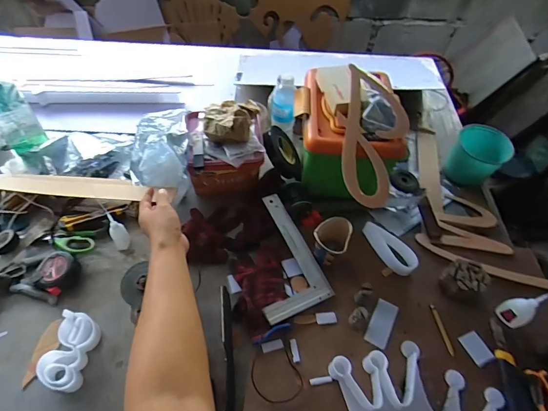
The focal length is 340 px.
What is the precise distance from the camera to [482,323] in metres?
0.670

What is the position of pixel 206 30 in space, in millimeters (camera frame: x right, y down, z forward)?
(-361, -924, 1743)

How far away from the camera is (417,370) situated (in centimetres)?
60.3

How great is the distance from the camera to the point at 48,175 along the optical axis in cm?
79.3

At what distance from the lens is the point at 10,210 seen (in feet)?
2.399

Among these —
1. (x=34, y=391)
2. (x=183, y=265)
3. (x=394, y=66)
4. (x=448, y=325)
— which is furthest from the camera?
(x=394, y=66)

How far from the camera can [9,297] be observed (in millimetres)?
637

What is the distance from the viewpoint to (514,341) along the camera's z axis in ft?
2.131

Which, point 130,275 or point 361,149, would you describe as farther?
point 361,149

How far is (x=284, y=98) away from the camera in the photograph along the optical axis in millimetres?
820

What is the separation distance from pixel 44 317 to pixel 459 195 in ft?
3.204

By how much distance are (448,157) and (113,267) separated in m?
0.863

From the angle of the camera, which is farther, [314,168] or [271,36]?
[271,36]

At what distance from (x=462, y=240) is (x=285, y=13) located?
4.797 feet

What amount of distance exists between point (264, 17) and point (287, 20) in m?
0.121

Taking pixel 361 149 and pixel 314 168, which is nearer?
pixel 361 149

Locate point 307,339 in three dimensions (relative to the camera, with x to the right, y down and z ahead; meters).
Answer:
(0.060, 0.247, 0.627)

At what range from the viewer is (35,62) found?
3.595 feet

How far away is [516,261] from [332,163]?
439 millimetres

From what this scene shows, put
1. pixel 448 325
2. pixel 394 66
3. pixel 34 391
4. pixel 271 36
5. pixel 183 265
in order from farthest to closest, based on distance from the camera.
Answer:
pixel 271 36 → pixel 394 66 → pixel 448 325 → pixel 34 391 → pixel 183 265

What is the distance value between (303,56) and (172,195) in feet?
2.533

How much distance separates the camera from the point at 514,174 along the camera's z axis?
145.2 cm

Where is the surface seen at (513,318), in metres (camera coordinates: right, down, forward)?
(0.446, 0.212, 0.667)
